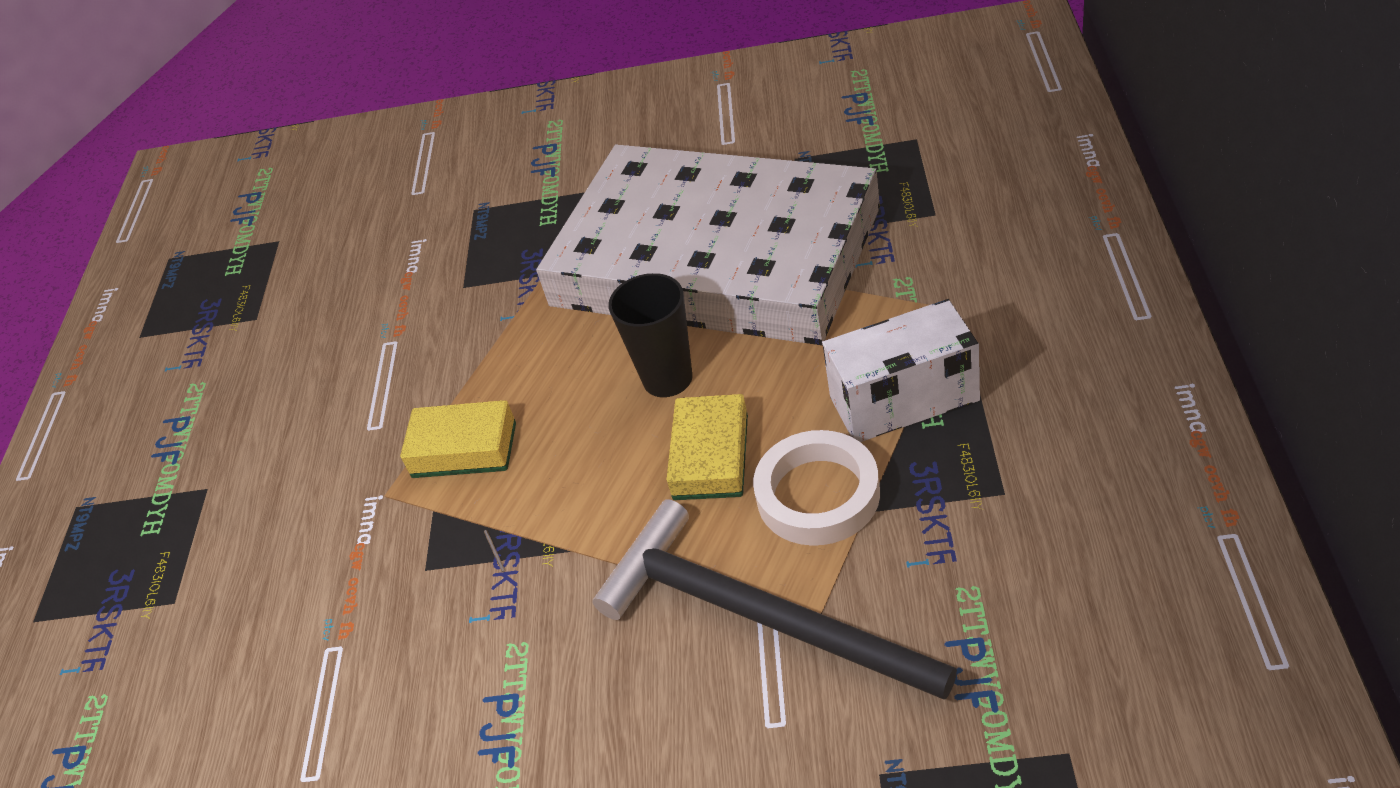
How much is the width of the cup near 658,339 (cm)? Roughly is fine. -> 6
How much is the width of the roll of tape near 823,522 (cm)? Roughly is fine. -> 10
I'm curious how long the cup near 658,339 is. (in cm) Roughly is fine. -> 12
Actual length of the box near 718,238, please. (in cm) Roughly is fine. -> 30
